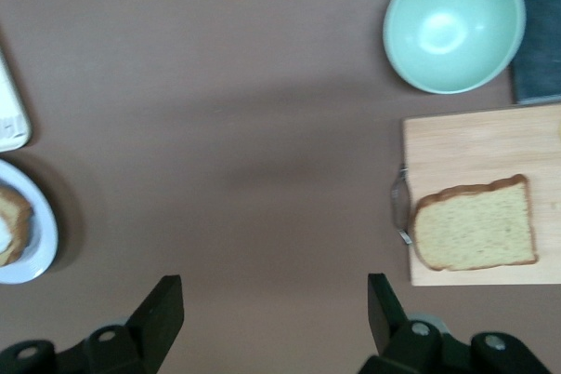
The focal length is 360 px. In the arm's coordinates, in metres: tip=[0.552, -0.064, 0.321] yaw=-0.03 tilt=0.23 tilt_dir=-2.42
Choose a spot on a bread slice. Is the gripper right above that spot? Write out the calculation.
Bread slice: at (471, 227)
Going straight down, the gripper lands at: (330, 131)
Error right in the picture ≈ 0.179 m
Error up in the picture ≈ -0.111 m
Picture right, in the arm's axes = (cos(yaw), sin(yaw)) = (cos(-0.03), sin(-0.03)) = (1.000, -0.030)
Picture up, in the arm's axes = (-sin(yaw), cos(yaw)) = (0.030, 1.000)
Move = error right × picture right + error up × picture up = 0.179 × (1.000, -0.030) + (-0.111) × (0.030, 1.000) = (0.176, -0.116) m
Target = tip + move = (0.552, -0.064) + (0.176, -0.116) = (0.728, -0.180) m
Distance to move = √(0.176² + (-0.116)²) = 0.211 m
Lined up (within 0.02 m)? 0.211 ≥ 0.02, so no
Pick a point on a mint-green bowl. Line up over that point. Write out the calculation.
Mint-green bowl: at (455, 20)
Going straight down, the gripper lands at: (330, 131)
Error right in the picture ≈ 0.138 m
Error up in the picture ≈ 0.134 m
Picture right, in the arm's axes = (cos(yaw), sin(yaw)) = (cos(-0.03), sin(-0.03)) = (1.000, -0.030)
Picture up, in the arm's axes = (-sin(yaw), cos(yaw)) = (0.030, 1.000)
Move = error right × picture right + error up × picture up = 0.138 × (1.000, -0.030) + 0.134 × (0.030, 1.000) = (0.142, 0.130) m
Target = tip + move = (0.552, -0.064) + (0.142, 0.130) = (0.694, 0.066) m
Distance to move = √(0.142² + 0.130²) = 0.193 m
Lined up already (within 0.02 m)? 0.193 ≥ 0.02, so no
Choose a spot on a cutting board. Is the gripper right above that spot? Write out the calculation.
Cutting board: at (486, 146)
Going straight down, the gripper lands at: (330, 131)
Error right in the picture ≈ 0.189 m
Error up in the picture ≈ -0.010 m
Picture right, in the arm's axes = (cos(yaw), sin(yaw)) = (cos(-0.03), sin(-0.03)) = (1.000, -0.030)
Picture up, in the arm's axes = (-sin(yaw), cos(yaw)) = (0.030, 1.000)
Move = error right × picture right + error up × picture up = 0.189 × (1.000, -0.030) + (-0.010) × (0.030, 1.000) = (0.189, -0.016) m
Target = tip + move = (0.552, -0.064) + (0.189, -0.016) = (0.741, -0.080) m
Distance to move = √(0.189² + (-0.016)²) = 0.190 m
Lined up (within 0.02 m)? 0.190 ≥ 0.02, so no
